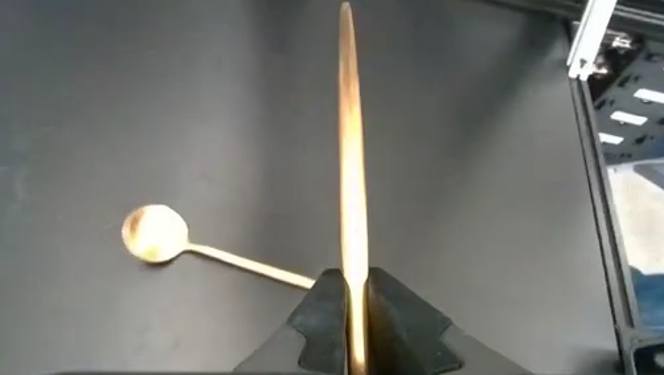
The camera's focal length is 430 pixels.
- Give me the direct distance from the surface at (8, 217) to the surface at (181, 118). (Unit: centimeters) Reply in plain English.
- The distance from the surface at (8, 217) to the surface at (181, 118) is 14.6 centimeters.
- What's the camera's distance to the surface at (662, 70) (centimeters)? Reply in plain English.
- From where the picture was taken, the surface at (662, 70) is about 56.7 centimeters away.
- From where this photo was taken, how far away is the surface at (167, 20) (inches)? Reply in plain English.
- In this image, the depth of the surface at (167, 20) is roughly 16.6 inches.
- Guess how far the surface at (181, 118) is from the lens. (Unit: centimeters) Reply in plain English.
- From where the picture was taken, the surface at (181, 118) is about 35.9 centimeters away.
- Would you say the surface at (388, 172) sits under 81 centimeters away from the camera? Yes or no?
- yes
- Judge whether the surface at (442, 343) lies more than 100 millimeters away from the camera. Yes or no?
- no
